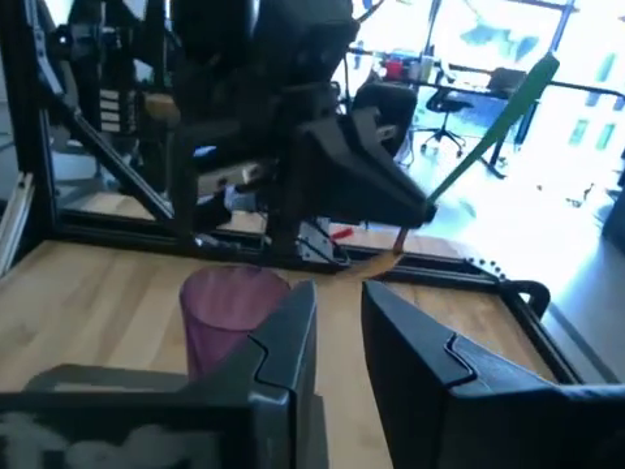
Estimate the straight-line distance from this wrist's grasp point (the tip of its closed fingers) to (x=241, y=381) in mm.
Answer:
53

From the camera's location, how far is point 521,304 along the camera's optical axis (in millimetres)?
649

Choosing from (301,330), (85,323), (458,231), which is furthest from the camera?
(458,231)

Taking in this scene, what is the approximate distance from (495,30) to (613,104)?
130.7 cm

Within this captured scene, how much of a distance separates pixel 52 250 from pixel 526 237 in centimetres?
303.7

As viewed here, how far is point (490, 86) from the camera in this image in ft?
13.044

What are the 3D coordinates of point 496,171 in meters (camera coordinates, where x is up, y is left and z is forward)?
(0.645, -1.877, 4.324)

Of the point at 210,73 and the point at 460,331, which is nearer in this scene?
the point at 210,73

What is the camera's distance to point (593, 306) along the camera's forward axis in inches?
90.78

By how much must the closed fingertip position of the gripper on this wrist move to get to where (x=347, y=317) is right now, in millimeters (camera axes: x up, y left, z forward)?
(-94, -38, 470)

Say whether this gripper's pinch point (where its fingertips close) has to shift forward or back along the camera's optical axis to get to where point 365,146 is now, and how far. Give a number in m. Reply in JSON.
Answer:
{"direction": "forward", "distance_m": 0.131}

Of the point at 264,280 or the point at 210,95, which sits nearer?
the point at 210,95

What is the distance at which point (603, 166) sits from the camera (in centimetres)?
398.4

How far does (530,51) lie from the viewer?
410.7 centimetres

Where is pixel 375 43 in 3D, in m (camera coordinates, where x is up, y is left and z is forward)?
(1.889, -0.625, 4.180)

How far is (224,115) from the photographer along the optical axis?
0.269 metres

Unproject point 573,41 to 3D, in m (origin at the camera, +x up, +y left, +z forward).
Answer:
(1.827, -2.468, 3.982)

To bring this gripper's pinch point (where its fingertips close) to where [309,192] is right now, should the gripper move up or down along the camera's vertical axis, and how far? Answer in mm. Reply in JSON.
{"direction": "up", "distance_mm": 42}

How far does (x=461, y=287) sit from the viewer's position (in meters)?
0.683

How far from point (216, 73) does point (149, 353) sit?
32.9 centimetres

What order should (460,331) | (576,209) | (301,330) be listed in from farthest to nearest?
(576,209), (460,331), (301,330)

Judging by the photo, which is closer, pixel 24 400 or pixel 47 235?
pixel 24 400

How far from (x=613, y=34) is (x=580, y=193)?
150.8 cm

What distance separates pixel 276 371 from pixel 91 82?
1855 mm

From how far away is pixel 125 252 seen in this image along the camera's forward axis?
0.637 meters

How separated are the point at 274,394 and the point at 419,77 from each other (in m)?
4.385

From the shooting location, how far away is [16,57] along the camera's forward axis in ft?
1.680
